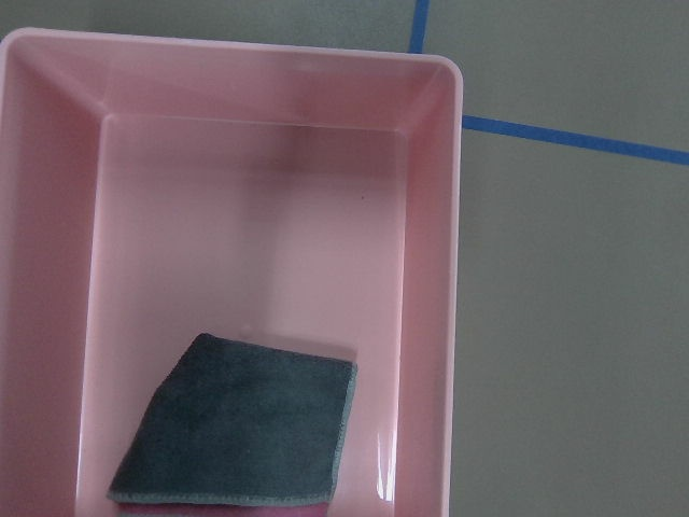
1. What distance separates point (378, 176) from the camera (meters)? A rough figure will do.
around 0.37 meters
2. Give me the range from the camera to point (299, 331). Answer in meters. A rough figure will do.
around 0.36 meters
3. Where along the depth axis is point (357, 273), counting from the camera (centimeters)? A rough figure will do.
around 36 centimeters
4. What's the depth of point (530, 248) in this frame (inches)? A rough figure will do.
around 15 inches
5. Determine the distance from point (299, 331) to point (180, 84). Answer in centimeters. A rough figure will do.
around 18 centimeters
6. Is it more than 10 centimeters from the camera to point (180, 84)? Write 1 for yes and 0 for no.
1
